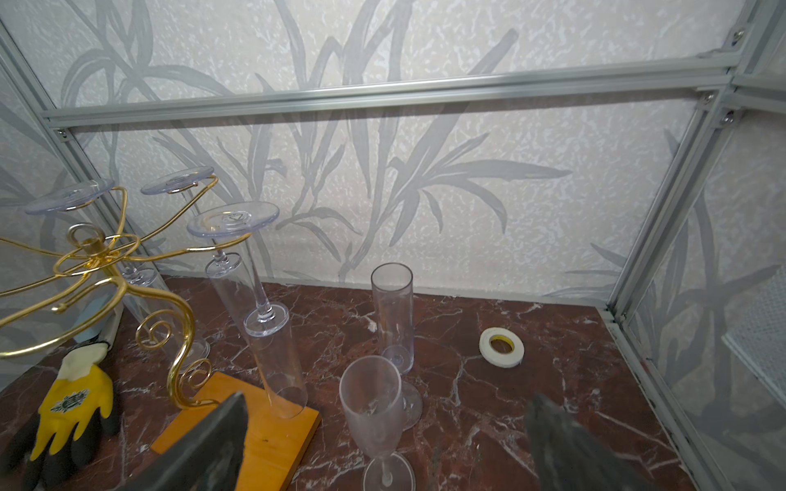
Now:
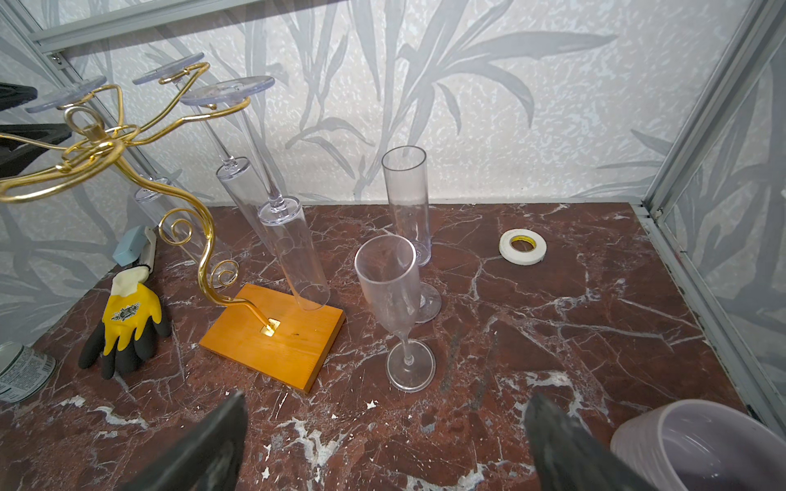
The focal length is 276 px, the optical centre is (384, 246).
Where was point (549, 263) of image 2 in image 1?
[527, 367]
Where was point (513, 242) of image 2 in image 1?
[493, 341]
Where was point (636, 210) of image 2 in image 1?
[602, 314]
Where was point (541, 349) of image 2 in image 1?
[525, 469]
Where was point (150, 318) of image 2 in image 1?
[97, 410]
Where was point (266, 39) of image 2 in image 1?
[271, 140]
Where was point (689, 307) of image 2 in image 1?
[661, 424]
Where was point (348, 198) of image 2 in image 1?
[332, 279]
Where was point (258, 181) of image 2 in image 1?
[247, 278]
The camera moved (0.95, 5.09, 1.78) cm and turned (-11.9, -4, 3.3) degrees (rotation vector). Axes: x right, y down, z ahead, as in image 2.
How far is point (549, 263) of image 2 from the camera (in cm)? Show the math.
Same point in image 1: (527, 367)
Lens distortion: small, but non-square pixels can throw off triangulation
Depth ≈ 45.6 cm
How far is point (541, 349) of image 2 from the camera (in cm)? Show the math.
Same point in image 1: (525, 469)
Lens distortion: small, but non-square pixels can throw off triangulation
Depth ≈ 37.1 cm
